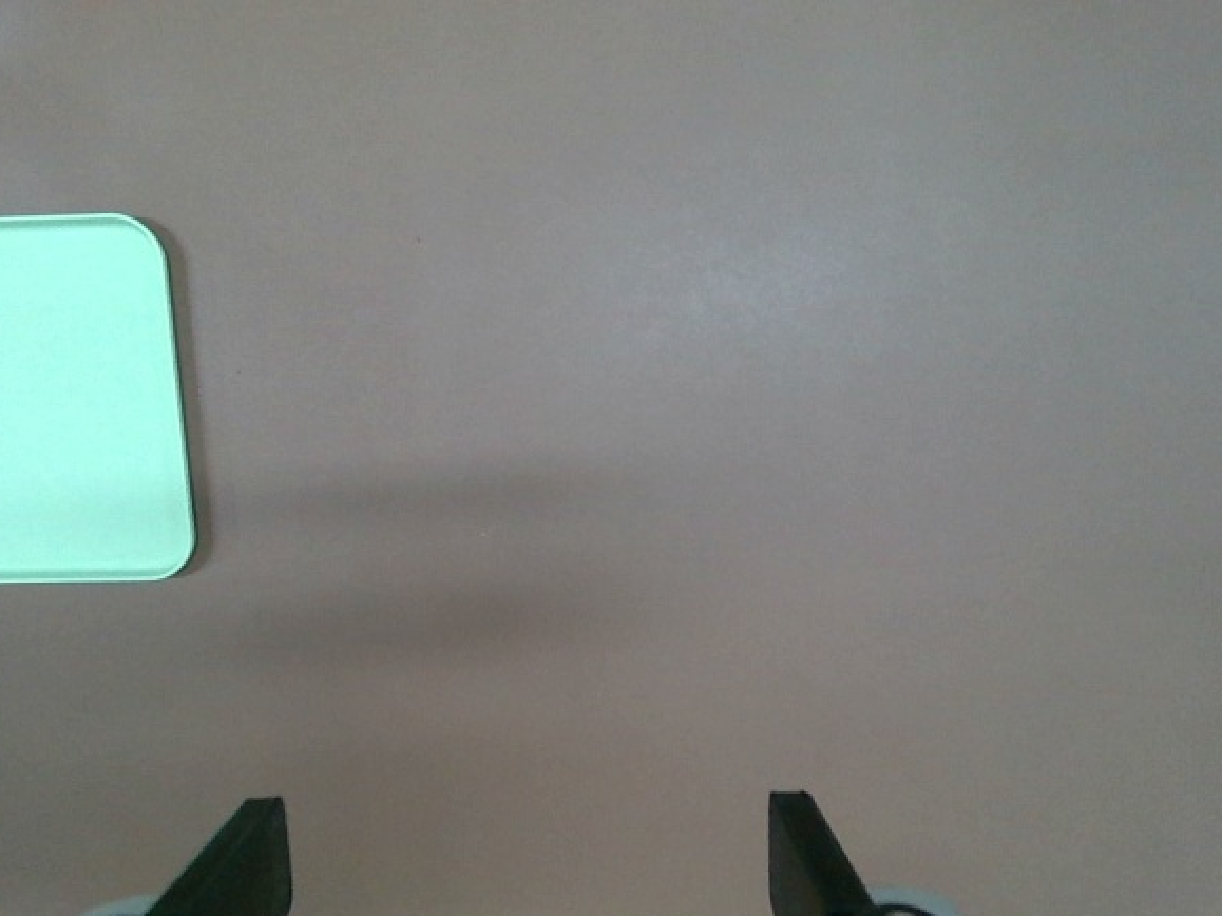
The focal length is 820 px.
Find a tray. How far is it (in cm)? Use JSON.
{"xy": [45, 463], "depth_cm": 60.6}
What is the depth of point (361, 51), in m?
0.553
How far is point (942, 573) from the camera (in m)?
0.600
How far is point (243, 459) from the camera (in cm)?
60.4
